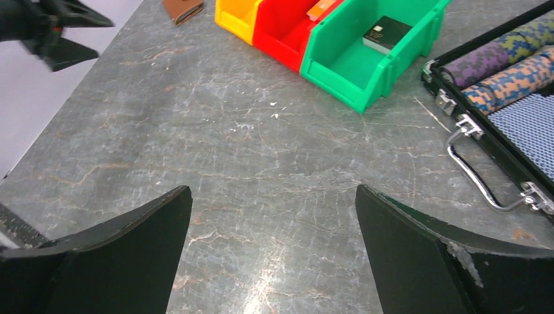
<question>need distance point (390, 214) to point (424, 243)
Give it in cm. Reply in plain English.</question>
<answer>Around 2.4 centimeters, point to point.</answer>
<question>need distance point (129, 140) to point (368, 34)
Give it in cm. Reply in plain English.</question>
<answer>Around 45.5 centimeters, point to point.</answer>
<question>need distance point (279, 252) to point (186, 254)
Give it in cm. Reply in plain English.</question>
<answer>Around 13.4 centimeters, point to point.</answer>
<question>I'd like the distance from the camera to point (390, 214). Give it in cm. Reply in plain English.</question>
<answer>Roughly 10.5 centimeters.</answer>
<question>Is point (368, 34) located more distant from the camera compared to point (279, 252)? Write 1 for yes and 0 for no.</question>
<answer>1</answer>
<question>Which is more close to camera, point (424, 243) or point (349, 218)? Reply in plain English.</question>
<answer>Should be point (424, 243).</answer>
